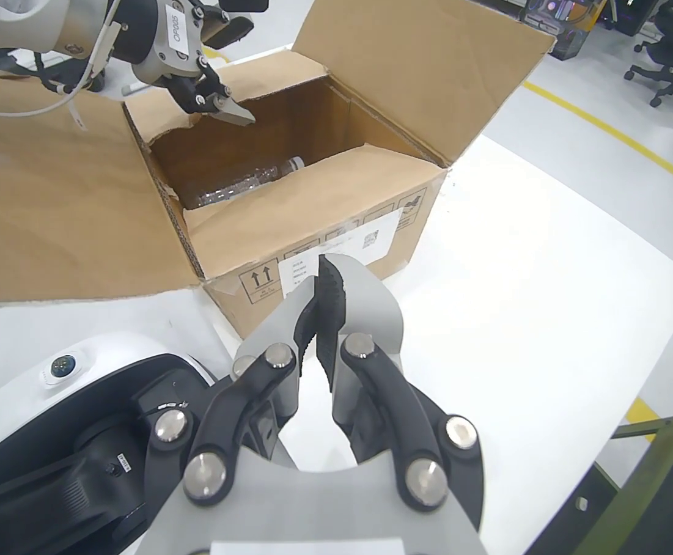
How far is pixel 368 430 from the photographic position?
76mm

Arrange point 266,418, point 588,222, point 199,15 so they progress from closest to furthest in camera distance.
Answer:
point 266,418
point 199,15
point 588,222

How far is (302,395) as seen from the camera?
315 mm

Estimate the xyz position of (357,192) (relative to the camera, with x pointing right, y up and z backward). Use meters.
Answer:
(0.015, 0.073, -0.261)

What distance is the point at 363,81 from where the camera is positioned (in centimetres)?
32.1

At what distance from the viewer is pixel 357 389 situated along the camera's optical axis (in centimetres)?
8.1

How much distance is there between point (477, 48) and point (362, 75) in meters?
0.12

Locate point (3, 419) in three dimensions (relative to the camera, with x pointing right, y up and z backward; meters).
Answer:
(-0.659, -0.282, -0.492)

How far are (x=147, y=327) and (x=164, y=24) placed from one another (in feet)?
3.18

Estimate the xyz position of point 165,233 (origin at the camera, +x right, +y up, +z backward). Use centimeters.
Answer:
(-13.1, 3.2, -21.4)

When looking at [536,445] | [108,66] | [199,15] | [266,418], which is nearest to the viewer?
[266,418]

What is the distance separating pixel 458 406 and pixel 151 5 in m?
0.45

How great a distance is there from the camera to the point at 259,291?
0.792ft

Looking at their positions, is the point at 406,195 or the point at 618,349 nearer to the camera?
the point at 406,195

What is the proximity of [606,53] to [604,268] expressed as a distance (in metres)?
3.25

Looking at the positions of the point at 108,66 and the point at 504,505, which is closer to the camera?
the point at 504,505

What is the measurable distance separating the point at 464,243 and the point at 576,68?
2763 millimetres

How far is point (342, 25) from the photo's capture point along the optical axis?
338 mm

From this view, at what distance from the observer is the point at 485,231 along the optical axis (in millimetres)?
445

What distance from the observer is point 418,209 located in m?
0.29

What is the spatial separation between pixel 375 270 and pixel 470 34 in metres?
0.24

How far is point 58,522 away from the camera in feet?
1.47
